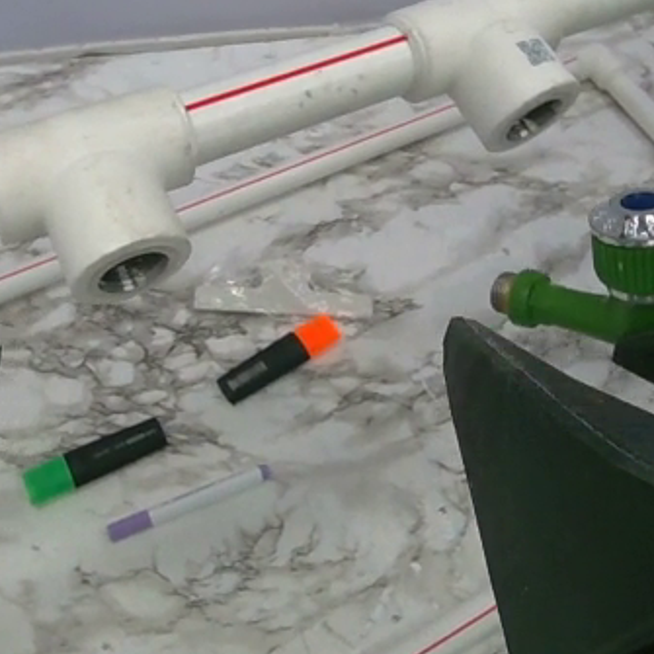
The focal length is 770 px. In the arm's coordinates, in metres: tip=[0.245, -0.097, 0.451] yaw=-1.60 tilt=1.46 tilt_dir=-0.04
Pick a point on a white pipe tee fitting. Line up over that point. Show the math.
White pipe tee fitting: at (84, 176)
Going straight down, the gripper lands at: (189, 625)
Error right in the picture ≈ -0.039 m
Error up in the picture ≈ 0.070 m
Picture right, in the arm's axes = (cos(yaw), sin(yaw)) = (cos(-1.60), sin(-1.60)) = (-0.029, -1.000)
Picture up, in the arm's axes = (-sin(yaw), cos(yaw)) = (1.000, -0.029)
Move = error right × picture right + error up × picture up = -0.039 × (-0.029, -1.000) + 0.070 × (1.000, -0.029) = (0.071, 0.037) m
New position = tip + move = (0.245, -0.097) + (0.071, 0.037) = (0.316, -0.060) m
Length of the move = √(0.071² + 0.037²) = 0.080 m
Lined up already (within 0.02 m)? 0.080 ≥ 0.02, so no
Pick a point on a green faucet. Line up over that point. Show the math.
Green faucet: at (645, 231)
Going straight down, the gripper lands at: (189, 625)
Error right in the picture ≈ 0.158 m
Error up in the picture ≈ 0.091 m
Picture right, in the arm's axes = (cos(yaw), sin(yaw)) = (cos(-1.60), sin(-1.60)) = (-0.029, -1.000)
Picture up, in the arm's axes = (-sin(yaw), cos(yaw)) = (1.000, -0.029)
Move = error right × picture right + error up × picture up = 0.158 × (-0.029, -1.000) + 0.091 × (1.000, -0.029) = (0.086, -0.161) m
New position = tip + move = (0.245, -0.097) + (0.086, -0.161) = (0.331, -0.258) m
Length of the move = √(0.086² + (-0.161)²) = 0.183 m
Lined up already (within 0.02 m)? 0.183 ≥ 0.02, so no
